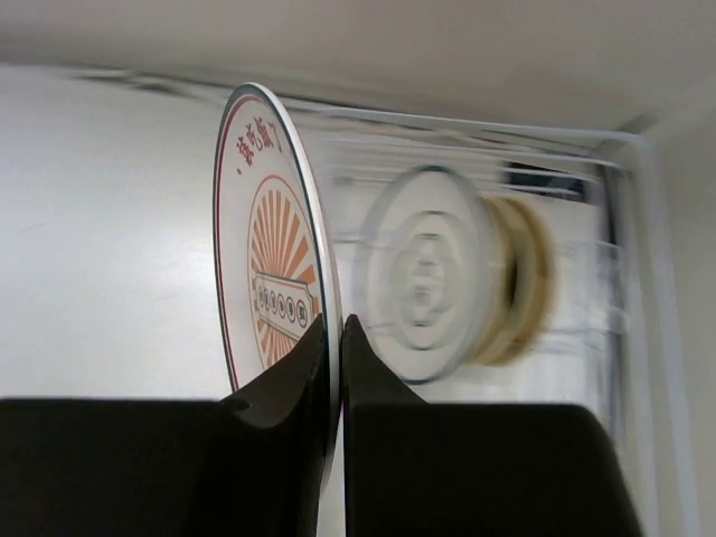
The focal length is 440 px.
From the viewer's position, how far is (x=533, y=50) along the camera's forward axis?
38.8 cm

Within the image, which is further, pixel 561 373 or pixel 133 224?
pixel 561 373

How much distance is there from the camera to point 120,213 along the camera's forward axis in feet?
1.44

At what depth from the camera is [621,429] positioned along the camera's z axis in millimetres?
466

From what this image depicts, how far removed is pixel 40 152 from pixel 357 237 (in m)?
0.33

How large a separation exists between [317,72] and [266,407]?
43.7cm

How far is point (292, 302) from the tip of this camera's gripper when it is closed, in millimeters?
40

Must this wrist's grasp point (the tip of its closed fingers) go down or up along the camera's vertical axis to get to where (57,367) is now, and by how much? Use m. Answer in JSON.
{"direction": "down", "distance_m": 0.070}

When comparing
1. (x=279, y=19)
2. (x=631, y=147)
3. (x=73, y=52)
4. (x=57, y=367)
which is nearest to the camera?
(x=279, y=19)

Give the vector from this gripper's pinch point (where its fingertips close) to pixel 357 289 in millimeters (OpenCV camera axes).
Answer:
(5, -2, 305)

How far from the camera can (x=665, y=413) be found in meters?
0.43

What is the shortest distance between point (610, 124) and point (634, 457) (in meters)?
0.36

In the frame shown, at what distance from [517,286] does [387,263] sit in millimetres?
161

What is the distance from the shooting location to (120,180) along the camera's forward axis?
44.4 cm

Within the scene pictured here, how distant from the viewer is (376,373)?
9.4cm

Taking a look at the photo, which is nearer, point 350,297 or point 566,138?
point 350,297

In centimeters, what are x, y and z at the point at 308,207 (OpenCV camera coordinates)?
(-1.5, -2.0, 12.8)

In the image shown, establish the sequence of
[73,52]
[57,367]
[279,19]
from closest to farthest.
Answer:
[279,19] → [57,367] → [73,52]

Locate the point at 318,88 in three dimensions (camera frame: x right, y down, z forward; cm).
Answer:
(-4.3, -20.1, 47.1)

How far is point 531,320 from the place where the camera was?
0.33m

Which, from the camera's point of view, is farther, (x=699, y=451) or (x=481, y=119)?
(x=481, y=119)

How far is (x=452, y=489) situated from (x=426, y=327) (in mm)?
332

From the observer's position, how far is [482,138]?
508mm

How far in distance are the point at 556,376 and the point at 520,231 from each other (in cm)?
20.6

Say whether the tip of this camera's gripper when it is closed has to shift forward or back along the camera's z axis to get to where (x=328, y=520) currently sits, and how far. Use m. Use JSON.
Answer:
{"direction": "back", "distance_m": 0.055}

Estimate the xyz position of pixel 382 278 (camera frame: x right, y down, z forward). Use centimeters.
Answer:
(2.5, 0.3, 46.0)

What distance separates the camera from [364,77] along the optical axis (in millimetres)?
447
